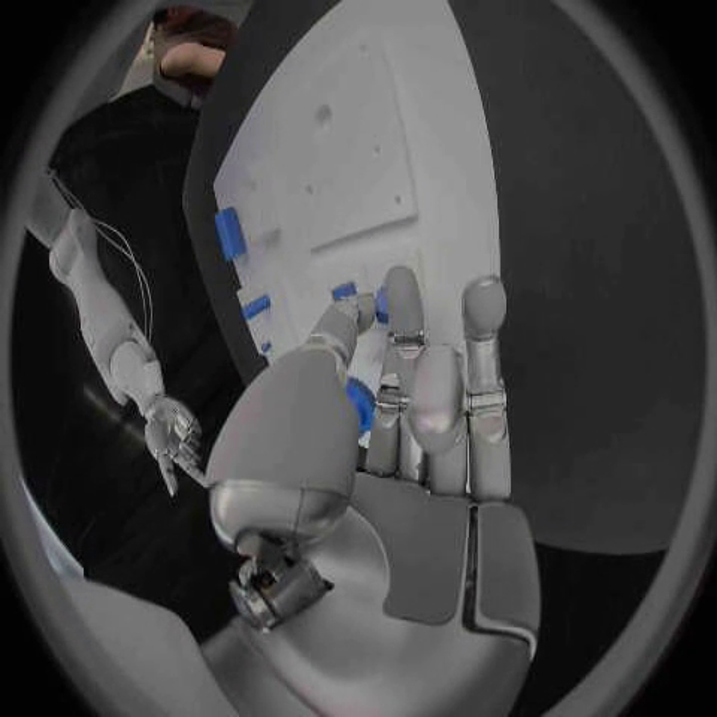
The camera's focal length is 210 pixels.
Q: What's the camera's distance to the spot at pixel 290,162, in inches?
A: Depth: 5.8 inches.
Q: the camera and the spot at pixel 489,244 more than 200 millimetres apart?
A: No
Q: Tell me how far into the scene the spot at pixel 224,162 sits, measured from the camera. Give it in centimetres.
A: 20.3 centimetres from the camera.
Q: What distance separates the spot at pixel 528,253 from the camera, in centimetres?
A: The depth is 9.0 centimetres.
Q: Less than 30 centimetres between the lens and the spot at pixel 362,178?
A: Yes
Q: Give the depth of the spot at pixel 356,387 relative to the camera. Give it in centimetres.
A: 22.0 centimetres from the camera.
